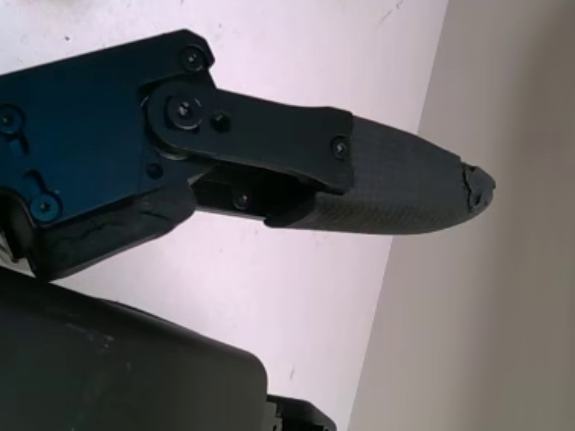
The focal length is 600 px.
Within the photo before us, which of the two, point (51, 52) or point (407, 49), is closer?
point (51, 52)

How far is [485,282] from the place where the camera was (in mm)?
772

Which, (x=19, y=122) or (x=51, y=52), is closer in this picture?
(x=19, y=122)

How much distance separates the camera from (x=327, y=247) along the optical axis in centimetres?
50.0

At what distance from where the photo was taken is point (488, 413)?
2.360ft

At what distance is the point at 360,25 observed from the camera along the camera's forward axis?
0.525m

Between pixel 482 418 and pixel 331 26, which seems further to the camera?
pixel 482 418

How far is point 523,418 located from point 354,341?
258 millimetres

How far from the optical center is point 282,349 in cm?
43.3

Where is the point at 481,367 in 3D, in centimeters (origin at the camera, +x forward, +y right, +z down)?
(73.7, 22.7, 18.0)

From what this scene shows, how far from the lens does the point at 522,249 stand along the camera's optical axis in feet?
2.595

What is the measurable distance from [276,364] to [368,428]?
0.948 feet

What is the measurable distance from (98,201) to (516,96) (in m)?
0.872

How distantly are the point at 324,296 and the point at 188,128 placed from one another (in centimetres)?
43.0

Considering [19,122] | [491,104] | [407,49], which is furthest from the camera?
[491,104]

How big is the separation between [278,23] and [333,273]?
0.755ft

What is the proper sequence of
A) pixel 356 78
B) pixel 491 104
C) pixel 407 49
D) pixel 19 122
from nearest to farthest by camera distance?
pixel 19 122, pixel 356 78, pixel 407 49, pixel 491 104

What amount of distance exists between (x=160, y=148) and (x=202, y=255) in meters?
0.232

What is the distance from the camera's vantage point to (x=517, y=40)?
0.886m

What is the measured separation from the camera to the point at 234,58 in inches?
12.69

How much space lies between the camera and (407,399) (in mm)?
700

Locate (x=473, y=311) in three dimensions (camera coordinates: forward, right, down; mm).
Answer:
(757, 224, 116)

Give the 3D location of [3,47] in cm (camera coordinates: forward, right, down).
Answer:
(18.2, -9.1, -5.4)
